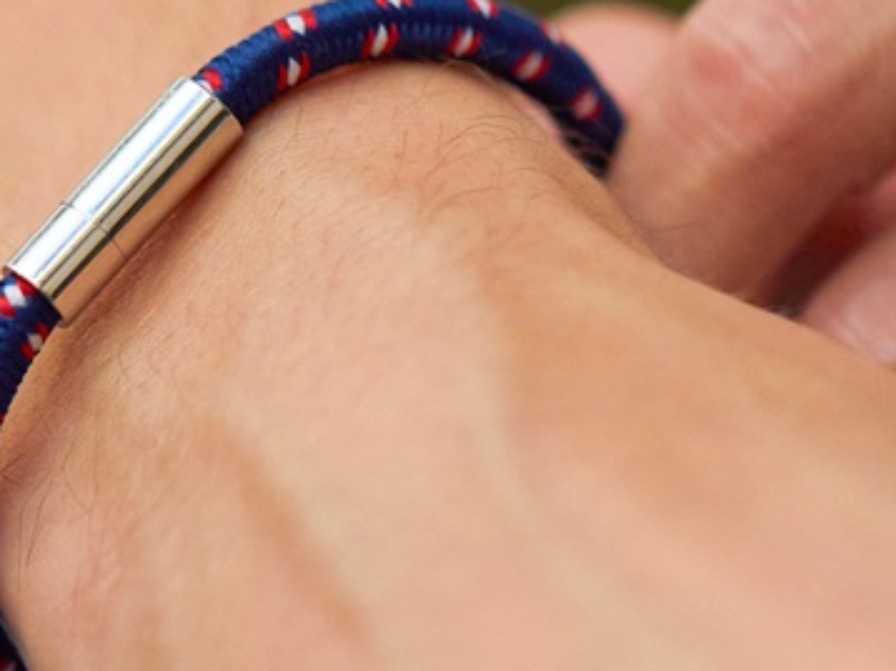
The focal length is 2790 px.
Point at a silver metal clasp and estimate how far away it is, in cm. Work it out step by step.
Location: (126, 196)
Edge pixels: (38, 289), (218, 98)
Apparent size = √((218 - 38)² + (289 - 98)²) = 262 px
True size ≈ 1.9 cm
Depth = focal length × true size / apparent size = 2790 × 1.9 / 262 = 20.2 cm
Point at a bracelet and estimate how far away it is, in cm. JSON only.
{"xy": [113, 241], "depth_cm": 20.2}
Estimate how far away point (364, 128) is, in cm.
20.9
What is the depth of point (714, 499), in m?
0.174
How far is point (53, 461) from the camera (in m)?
0.207
